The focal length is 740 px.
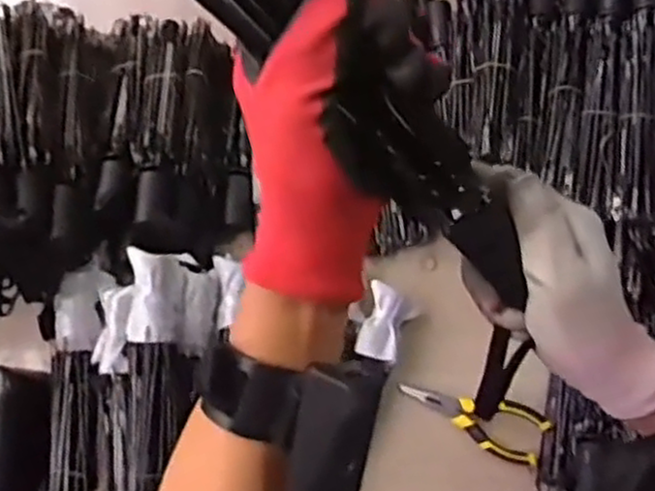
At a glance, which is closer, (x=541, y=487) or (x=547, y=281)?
(x=547, y=281)

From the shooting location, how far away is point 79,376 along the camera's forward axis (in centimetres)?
75.4

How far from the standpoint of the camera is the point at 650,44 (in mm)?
714

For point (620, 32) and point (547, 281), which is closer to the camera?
point (547, 281)

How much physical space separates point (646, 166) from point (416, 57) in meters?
0.473

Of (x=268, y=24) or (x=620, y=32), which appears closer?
(x=268, y=24)

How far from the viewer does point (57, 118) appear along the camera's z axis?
79.6cm

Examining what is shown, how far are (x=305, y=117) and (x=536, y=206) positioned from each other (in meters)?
0.126

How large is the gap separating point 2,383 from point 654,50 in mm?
711

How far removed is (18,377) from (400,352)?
385 mm

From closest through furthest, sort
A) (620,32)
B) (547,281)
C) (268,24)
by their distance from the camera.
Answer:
(268,24), (547,281), (620,32)

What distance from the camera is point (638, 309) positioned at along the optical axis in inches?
29.87

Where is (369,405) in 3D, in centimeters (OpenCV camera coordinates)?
(1.8, 6.7, 31.3)

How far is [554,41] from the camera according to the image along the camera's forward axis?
78.7 centimetres

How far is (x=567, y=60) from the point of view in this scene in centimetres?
77.3

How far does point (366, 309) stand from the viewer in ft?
2.679

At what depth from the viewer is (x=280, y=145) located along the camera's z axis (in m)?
0.310

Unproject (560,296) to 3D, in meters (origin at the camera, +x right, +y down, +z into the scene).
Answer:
(0.111, 0.024, 0.345)

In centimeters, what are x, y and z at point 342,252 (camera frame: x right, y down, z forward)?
(0.7, 0.3, 33.3)

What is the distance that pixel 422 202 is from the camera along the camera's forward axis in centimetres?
34.5

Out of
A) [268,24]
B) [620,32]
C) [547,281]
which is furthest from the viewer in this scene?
[620,32]

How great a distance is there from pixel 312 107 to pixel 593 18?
58.1cm

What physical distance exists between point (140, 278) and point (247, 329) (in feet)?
1.323
